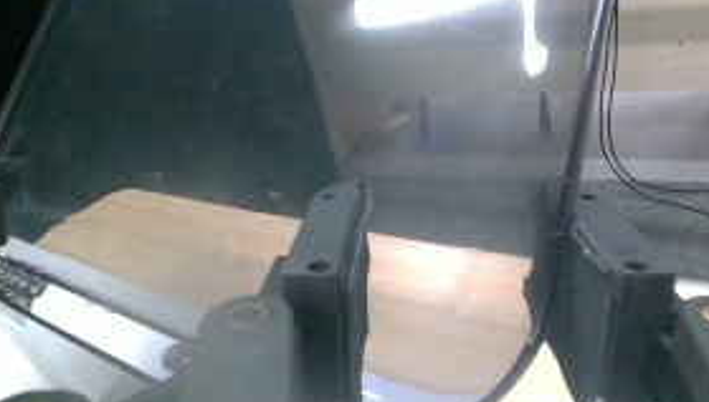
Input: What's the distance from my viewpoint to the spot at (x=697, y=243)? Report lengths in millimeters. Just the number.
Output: 1102
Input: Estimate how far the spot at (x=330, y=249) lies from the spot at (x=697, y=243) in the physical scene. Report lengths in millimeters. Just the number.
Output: 1259
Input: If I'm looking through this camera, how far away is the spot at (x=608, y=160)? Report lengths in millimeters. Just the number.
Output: 1427
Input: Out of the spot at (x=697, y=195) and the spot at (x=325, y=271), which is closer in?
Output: spot at (x=325, y=271)
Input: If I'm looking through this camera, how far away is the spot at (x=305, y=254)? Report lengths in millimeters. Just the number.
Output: 79
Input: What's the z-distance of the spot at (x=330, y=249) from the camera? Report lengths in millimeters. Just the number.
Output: 79
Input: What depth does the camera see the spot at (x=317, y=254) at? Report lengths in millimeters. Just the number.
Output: 79
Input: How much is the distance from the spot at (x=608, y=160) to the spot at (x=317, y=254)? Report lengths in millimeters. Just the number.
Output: 1521
